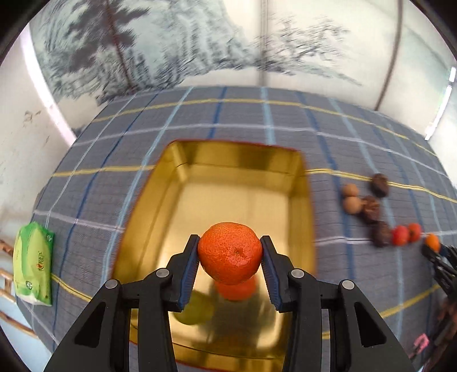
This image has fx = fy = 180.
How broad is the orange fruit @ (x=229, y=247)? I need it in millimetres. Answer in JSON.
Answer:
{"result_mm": 38}
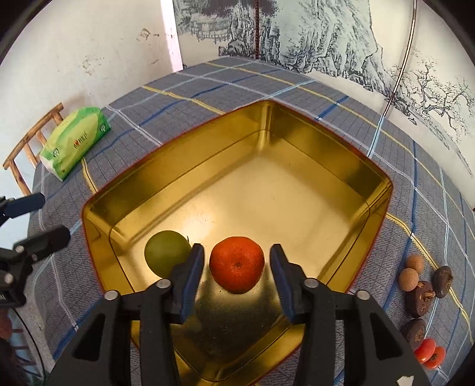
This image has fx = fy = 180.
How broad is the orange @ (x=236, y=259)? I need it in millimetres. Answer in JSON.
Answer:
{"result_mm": 38}
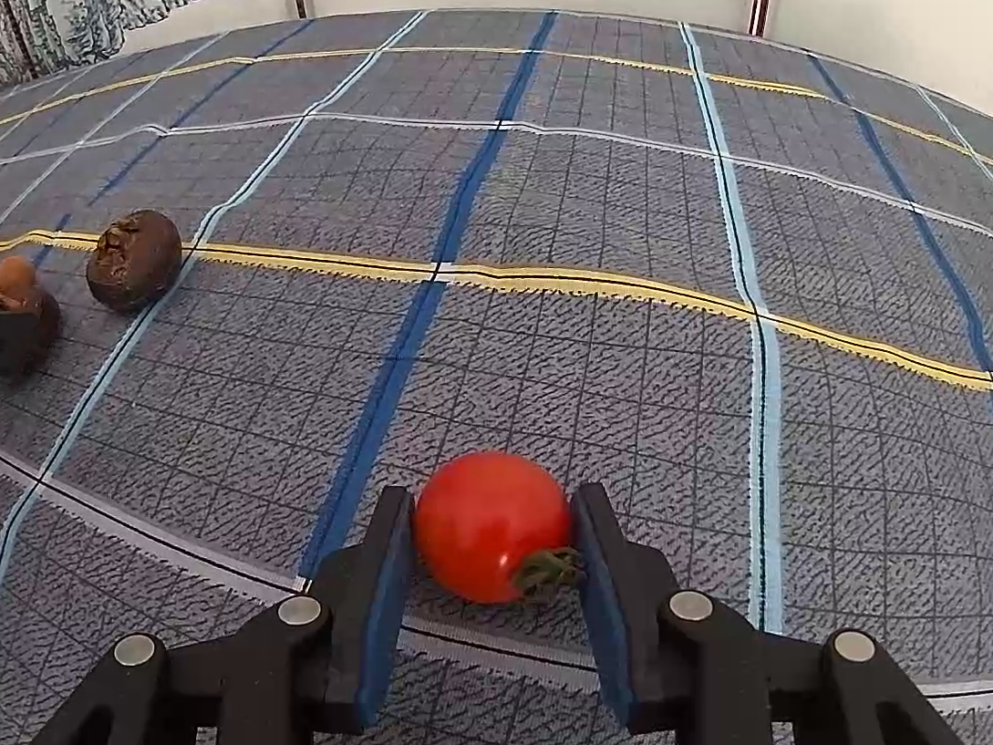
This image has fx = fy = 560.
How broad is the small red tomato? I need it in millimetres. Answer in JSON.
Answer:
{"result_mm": 30}
